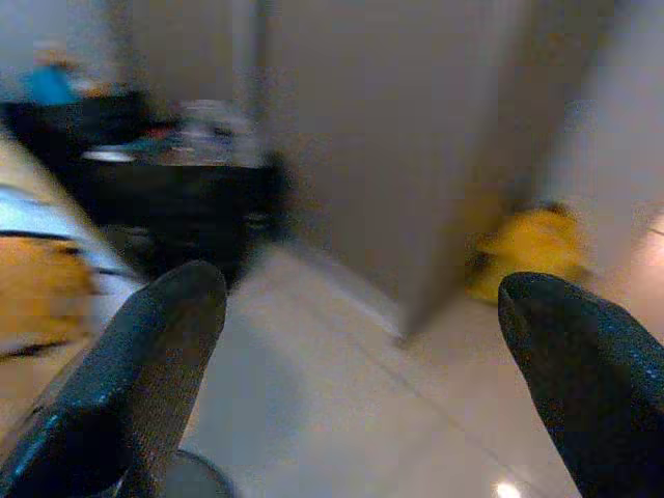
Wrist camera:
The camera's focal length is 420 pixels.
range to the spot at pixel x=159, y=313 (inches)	3
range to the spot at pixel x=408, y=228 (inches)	36
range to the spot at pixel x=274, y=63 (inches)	40
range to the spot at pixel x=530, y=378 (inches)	4
